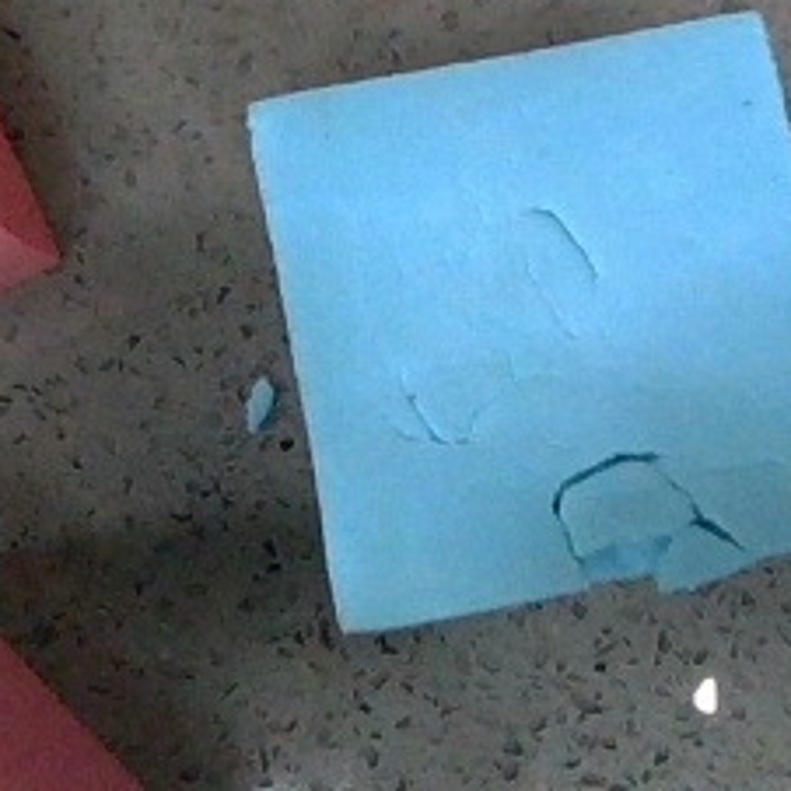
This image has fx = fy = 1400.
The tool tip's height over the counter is 3.9 inches.
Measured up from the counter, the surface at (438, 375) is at 2.4 inches.
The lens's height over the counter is 8.0 inches.
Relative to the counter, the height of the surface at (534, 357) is 2.4 inches.
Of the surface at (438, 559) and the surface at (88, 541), the surface at (88, 541) is lower.
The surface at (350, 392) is 2.4 inches above the counter.
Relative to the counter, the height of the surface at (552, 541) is 2.4 inches.
